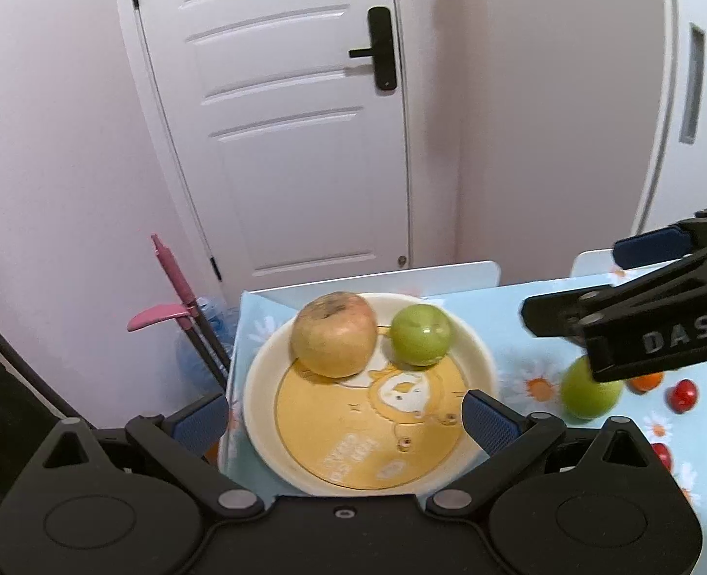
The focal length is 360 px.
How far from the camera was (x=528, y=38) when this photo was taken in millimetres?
572

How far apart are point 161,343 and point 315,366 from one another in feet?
2.894

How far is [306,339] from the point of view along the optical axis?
281 mm

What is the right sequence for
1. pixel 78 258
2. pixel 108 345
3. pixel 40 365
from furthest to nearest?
pixel 108 345 > pixel 78 258 > pixel 40 365

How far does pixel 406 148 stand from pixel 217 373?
3.038 feet

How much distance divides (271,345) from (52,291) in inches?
22.32

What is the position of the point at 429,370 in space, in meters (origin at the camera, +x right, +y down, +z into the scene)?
(0.067, 0.072, 0.310)

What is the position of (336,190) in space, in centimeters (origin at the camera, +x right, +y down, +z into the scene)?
(-5.7, -33.5, 122.4)

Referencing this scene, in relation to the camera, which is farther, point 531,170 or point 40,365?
point 531,170

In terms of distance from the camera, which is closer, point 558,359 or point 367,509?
point 367,509

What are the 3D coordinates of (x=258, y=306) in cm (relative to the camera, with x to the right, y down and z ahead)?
(-9.2, 1.8, 34.6)

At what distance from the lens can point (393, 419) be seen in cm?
27.7

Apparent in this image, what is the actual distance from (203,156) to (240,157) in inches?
4.97

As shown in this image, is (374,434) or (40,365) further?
(40,365)

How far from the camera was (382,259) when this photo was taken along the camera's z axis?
1432mm

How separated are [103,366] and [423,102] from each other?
1166 millimetres

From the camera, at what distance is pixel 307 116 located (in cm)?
105.1

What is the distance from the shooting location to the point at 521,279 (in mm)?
899

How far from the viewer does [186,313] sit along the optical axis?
0.488m

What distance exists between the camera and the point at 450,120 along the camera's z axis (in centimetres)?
109.1

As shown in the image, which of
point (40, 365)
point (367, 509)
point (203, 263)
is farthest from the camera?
point (203, 263)

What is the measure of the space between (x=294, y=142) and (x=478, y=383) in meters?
1.031

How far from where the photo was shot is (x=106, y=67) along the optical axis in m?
0.697
